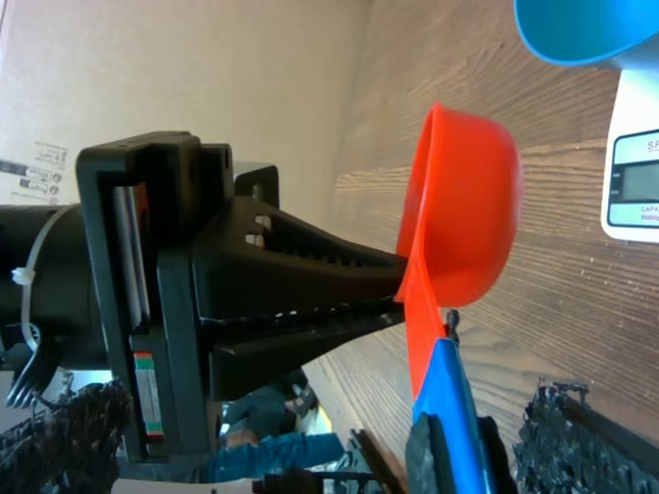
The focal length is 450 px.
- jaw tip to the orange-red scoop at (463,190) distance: 0.07 m.
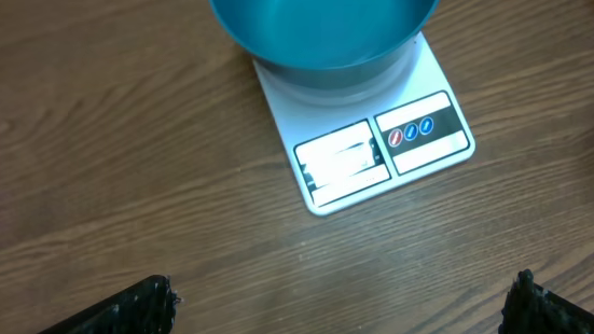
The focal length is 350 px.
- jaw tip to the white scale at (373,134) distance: 0.21 m.
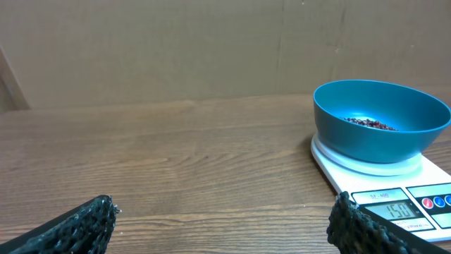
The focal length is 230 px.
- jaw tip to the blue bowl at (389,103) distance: 0.40 m.
